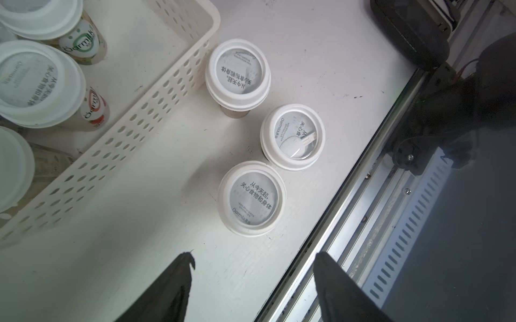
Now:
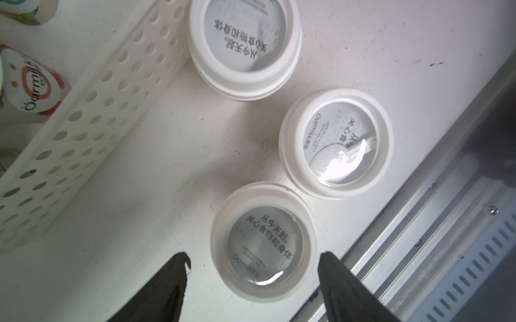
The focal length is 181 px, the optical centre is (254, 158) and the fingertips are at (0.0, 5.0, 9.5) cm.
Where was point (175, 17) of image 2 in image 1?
[196, 64]
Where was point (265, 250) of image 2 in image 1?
[254, 204]
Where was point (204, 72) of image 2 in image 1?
[214, 93]
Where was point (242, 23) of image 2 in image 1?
[237, 69]
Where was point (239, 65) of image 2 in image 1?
[235, 91]
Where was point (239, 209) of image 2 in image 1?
[235, 176]
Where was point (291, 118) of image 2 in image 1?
[267, 120]
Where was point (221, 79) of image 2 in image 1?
[225, 97]
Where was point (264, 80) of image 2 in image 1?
[250, 98]
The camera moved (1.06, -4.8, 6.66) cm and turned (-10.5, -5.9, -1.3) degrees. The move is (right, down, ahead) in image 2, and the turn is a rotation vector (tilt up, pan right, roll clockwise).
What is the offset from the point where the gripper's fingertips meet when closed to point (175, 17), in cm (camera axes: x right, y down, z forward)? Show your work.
Same point in image 1: (196, 64)
Lens distortion: small
With the camera's turn undone = (196, 64) rotated by (10.5, 5.9, 1.3) degrees = (213, 19)
Parallax in x = 213 - 175 = 38 px
Pixels from centre = 213 - 254 = -41 px
Depth = (focal length × move right - pixels from centre × move ahead) / parallax = (181 × 1.06 - (-41) × 6.66) / 38 = (191.86 - (-273.06)) / 38 = 464.92 / 38 = 12.2 cm
Right of the camera ≈ -5.3 cm
Down from the camera ≈ -8.9 cm
From the fingertips = (right, down, depth) - fingertips = (-5.3, -8.9, 12.2) - (0.0, 5.0, 9.5) = (-5.3, -13.9, 2.7) cm
Would closing now pinch that exact spot? no
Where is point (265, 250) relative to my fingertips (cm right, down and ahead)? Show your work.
Same point in image 1: (254, 204)
Lens distortion: small
With the camera's turn undone = (254, 204) rotated by (10.5, 5.9, 1.3) degrees = (272, 170)
Parallax in y = 170 - 250 = -80 px
Pixels from centre = 170 - 158 = 12 px
Depth = (focal length × move down - pixels from centre × move ahead) / parallax = (181 × (-4.8) - 12 × 6.66) / (-80) = (-868.8 - 79.92) / (-80) = -948.72 / (-80) = 11.9 cm
Right of the camera ≈ 0.7 cm
Down from the camera ≈ 5.6 cm
From the fingertips = (right, down, depth) - fingertips = (0.7, 5.6, 11.9) - (0.0, 5.0, 9.5) = (0.7, 0.6, 2.4) cm
Would closing now pinch that exact spot? no
